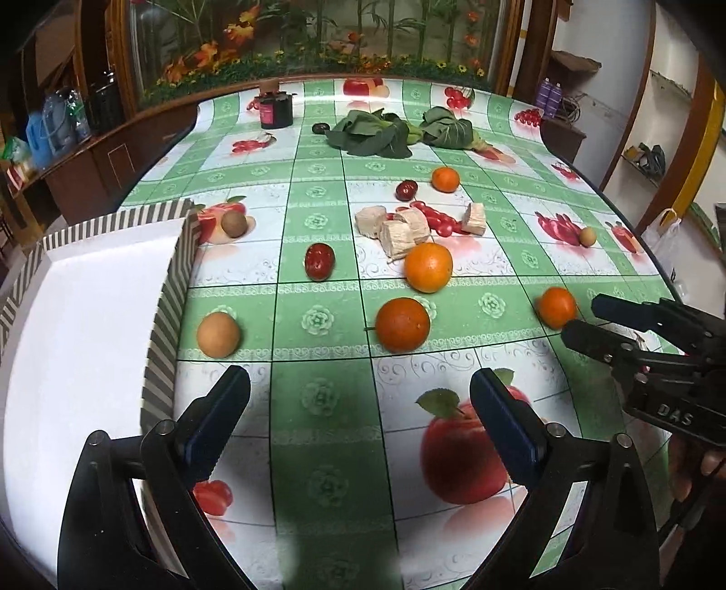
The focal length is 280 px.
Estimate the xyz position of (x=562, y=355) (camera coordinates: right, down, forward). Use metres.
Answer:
(0.151, 0.044, 0.164)

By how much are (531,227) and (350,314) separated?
23.0 cm

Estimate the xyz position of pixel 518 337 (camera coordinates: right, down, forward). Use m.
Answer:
(0.112, 0.029, 0.174)

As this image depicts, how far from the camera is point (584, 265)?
23.2cm

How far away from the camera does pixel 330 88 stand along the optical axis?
1.423 ft

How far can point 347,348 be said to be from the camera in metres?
0.163

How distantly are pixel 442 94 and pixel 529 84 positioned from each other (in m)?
1.231

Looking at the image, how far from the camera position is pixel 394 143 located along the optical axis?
33.5 cm

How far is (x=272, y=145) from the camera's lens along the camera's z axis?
1.129 ft

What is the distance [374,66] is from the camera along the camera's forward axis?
923mm

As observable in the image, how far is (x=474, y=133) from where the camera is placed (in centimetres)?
35.4

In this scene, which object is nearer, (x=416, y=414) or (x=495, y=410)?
(x=495, y=410)

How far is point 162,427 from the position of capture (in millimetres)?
64

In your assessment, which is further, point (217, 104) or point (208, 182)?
point (217, 104)

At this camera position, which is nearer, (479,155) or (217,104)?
(479,155)

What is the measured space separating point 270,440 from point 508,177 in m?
0.413

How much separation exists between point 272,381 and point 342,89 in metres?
0.537

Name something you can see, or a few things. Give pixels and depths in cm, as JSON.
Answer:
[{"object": "tan round fruit", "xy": [218, 335], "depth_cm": 14.1}, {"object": "table", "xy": [318, 499], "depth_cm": 10.8}, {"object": "darker orange", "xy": [403, 325], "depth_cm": 14.6}, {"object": "brighter orange", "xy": [428, 267], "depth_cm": 17.4}, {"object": "striped box", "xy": [173, 291], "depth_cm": 14.8}]
